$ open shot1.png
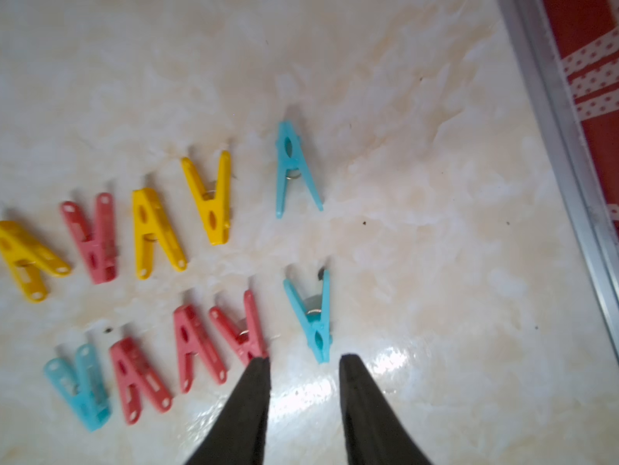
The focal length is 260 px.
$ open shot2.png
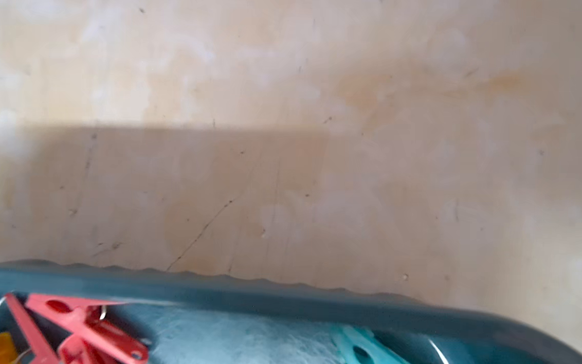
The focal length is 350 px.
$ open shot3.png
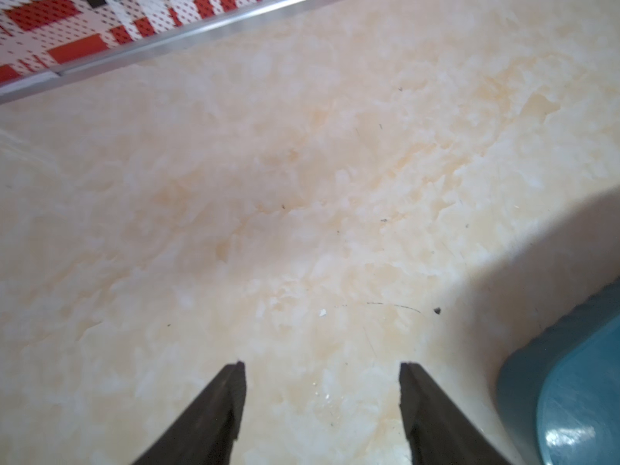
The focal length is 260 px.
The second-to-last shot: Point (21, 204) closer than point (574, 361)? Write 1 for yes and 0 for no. 0
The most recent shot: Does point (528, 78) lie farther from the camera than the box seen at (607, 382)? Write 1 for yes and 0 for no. 1
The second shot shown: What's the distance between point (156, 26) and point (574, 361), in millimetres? 173
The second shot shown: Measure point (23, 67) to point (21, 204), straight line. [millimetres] 59
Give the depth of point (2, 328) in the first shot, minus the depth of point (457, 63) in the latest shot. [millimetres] -93
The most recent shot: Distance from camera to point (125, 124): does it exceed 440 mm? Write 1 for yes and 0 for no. 0
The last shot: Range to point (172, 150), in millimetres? 279
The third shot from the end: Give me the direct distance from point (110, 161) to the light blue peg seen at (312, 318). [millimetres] 169
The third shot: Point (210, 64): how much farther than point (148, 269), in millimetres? 46
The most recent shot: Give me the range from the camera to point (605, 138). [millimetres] 251
